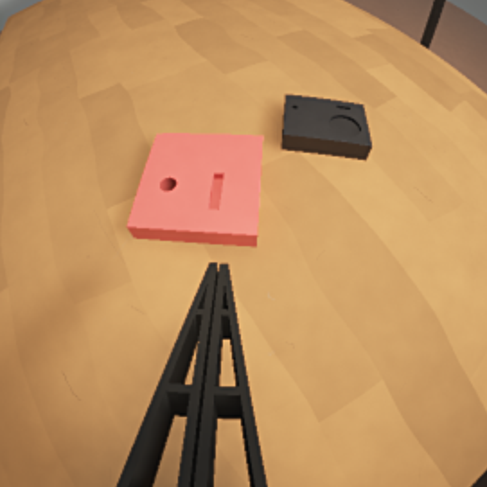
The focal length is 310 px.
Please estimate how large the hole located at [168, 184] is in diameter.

0.6 inches.

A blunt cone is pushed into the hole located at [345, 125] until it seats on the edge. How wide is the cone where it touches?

1.2 inches.

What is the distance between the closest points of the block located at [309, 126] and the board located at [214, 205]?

0.7 inches.

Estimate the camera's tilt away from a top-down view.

27 degrees.

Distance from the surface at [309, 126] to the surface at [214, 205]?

4.7 inches.

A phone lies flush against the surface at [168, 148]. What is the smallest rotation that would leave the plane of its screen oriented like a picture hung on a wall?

90 degrees.

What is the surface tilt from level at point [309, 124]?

0 degrees.

